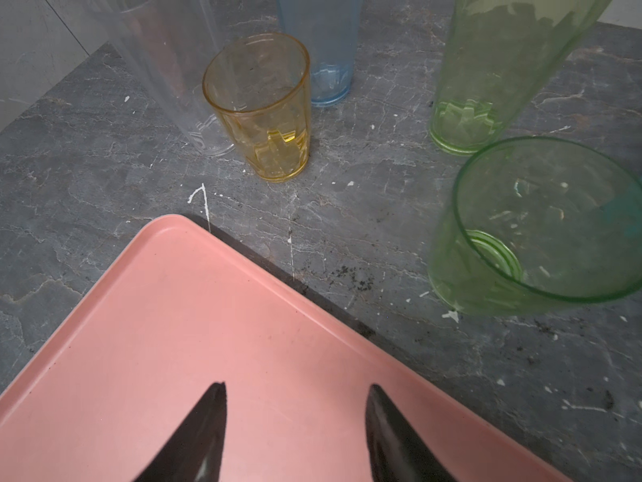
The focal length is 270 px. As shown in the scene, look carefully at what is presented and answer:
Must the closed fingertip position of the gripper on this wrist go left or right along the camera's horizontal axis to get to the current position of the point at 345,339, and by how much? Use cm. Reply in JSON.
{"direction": "right", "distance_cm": 2.7}

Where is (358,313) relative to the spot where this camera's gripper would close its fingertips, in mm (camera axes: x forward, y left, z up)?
(120, -38, -3)

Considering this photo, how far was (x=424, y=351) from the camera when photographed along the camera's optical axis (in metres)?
0.201

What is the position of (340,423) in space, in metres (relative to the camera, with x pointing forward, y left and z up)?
(0.183, -0.012, -0.115)

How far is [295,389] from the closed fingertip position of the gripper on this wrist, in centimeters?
11.1

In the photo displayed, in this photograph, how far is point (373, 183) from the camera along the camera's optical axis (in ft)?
0.850

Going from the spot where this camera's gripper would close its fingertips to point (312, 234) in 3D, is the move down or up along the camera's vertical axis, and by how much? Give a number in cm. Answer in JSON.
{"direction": "up", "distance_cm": 5.6}

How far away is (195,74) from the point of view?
21.1 centimetres

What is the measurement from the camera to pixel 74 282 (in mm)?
242

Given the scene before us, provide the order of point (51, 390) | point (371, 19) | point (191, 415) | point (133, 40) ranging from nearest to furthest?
point (191, 415)
point (133, 40)
point (51, 390)
point (371, 19)

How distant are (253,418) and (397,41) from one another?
1.305ft

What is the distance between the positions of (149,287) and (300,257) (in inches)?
5.48

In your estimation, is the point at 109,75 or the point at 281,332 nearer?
the point at 281,332

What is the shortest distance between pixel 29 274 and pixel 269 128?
0.290 metres

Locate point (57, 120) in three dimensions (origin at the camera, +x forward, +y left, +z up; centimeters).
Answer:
(34.3, 37.2, 15.9)

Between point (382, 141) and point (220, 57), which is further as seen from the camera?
point (382, 141)

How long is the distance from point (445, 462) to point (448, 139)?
0.230 metres

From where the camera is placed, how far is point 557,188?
16.7cm

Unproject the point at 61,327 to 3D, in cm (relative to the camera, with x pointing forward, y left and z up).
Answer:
(21.0, 22.3, -7.0)

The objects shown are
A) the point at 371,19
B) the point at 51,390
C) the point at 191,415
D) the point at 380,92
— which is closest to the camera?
the point at 191,415

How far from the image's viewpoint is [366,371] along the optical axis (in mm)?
194

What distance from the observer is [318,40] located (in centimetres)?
24.0

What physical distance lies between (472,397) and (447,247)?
10.3cm

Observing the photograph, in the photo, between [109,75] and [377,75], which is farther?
[109,75]

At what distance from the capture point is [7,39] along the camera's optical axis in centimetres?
36.7

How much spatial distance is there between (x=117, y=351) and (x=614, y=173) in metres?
0.339

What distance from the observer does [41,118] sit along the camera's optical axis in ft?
1.140
